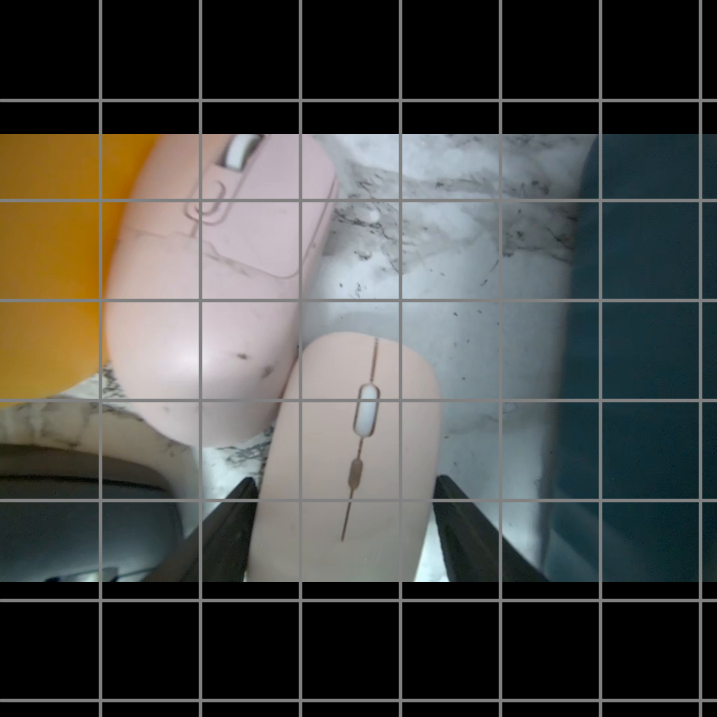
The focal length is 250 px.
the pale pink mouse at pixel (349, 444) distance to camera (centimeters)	7.5
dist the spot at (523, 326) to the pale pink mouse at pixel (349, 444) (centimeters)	8.8
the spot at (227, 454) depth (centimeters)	9.9
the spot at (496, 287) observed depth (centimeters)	10.6
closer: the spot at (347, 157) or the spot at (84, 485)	spot at (84, 485)
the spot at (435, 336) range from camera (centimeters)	10.4
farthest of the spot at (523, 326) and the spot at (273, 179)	spot at (523, 326)
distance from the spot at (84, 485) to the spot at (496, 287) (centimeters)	16.1
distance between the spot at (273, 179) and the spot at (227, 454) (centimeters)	9.2
